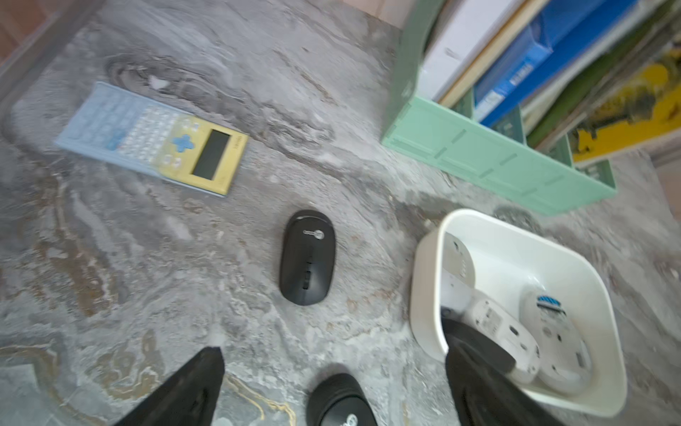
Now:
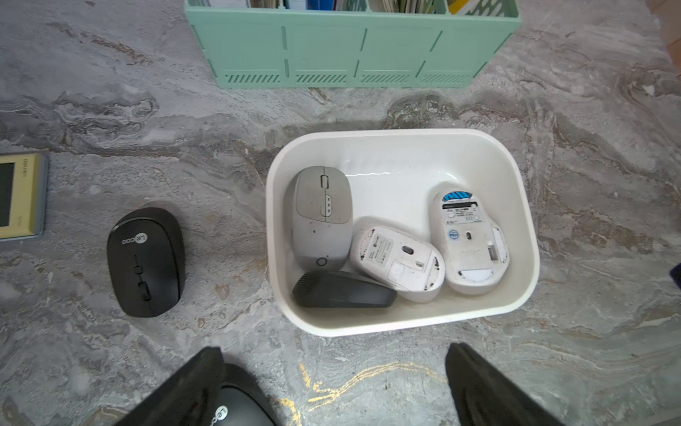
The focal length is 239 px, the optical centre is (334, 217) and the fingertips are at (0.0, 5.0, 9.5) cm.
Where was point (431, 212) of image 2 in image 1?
[524, 305]
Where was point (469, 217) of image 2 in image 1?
[559, 322]
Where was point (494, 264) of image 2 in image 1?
[582, 370]
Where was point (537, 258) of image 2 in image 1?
[626, 378]
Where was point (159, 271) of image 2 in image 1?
[322, 267]
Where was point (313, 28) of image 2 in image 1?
[483, 139]
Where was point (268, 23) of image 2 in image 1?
[457, 124]
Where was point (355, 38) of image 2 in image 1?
[503, 156]
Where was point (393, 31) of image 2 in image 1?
[532, 162]
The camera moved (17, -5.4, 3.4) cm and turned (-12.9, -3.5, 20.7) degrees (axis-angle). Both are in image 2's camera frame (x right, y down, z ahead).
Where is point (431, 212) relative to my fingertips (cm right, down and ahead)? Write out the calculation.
In image 1: (524, 305)
Lens distortion: small
Without the rotation = (524, 305) rotated by (12.9, 3.5, -20.7) degrees = (554, 176)
Disparity in x = 554 - 431 = 123 px
Pixels from centre = 554 - 334 = 220 px
Depth = (focal length * move right - pixels from centre * move ahead) / disparity = (239 * 17 - 220 * 3.4) / 123 = (4063 - 748) / 123 = 3315 / 123 = 27.0 cm
Right of the camera = (x - centre x) * depth / focal length = (431 - 334) * 27.0 / 239 = 11.0 cm
Down from the camera = (y - centre y) * depth / focal length = (212 - 217) * 27.0 / 239 = -0.6 cm
From the fingertips = (right, down, depth) - fingertips = (11.0, -0.6, 27.0) - (0.0, 5.0, 9.5) = (11.0, -5.6, 17.5) cm
Between the fingers? no
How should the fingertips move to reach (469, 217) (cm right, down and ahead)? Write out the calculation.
In image 1: (559, 322)
Lens distortion: small
Without the rotation = (559, 322) rotated by (12.9, 3.5, -20.7) degrees = (594, 179)
Disparity in x = 594 - 469 = 125 px
Pixels from centre = 594 - 334 = 260 px
Depth = (focal length * move right - pixels from centre * move ahead) / disparity = (239 * 17 - 260 * 3.4) / 125 = (4063 - 884) / 125 = 3179 / 125 = 25.4 cm
Right of the camera = (x - centre x) * depth / focal length = (469 - 334) * 25.4 / 239 = 14.3 cm
Down from the camera = (y - centre y) * depth / focal length = (217 - 217) * 25.4 / 239 = 0.0 cm
From the fingertips = (right, down, depth) - fingertips = (14.3, 0.0, 25.4) - (0.0, 5.0, 9.5) = (14.3, -5.0, 15.9) cm
Between the fingers? no
